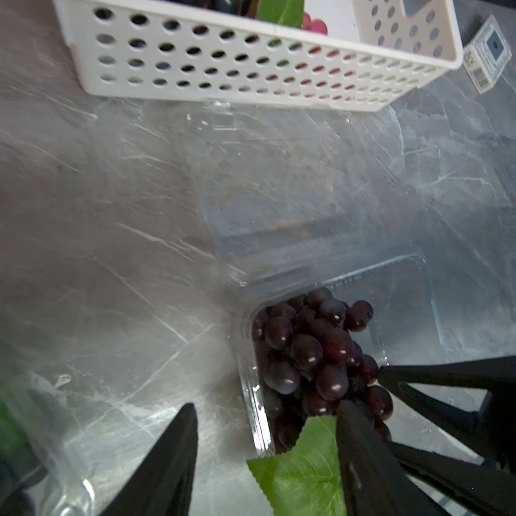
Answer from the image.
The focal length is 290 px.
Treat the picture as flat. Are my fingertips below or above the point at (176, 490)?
In the picture, the fingertips are above the point at (176, 490).
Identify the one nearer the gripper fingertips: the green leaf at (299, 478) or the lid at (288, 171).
The green leaf — that one's closer.
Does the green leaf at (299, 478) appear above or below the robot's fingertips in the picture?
The green leaf at (299, 478) appears below the robot's fingertips in the picture.
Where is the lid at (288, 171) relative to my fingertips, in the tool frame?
The fingertips will meet the lid at (288, 171) after a gripper-frame move of 1.7cm right, 3.5cm up and 19.0cm forward.
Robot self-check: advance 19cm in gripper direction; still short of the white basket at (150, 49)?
Nope
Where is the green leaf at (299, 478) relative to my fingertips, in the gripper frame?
The gripper should go 1.6cm right, 8.2cm down and 2.5cm forward.
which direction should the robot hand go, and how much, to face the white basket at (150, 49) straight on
Move 6.3cm left and 10.9cm up.
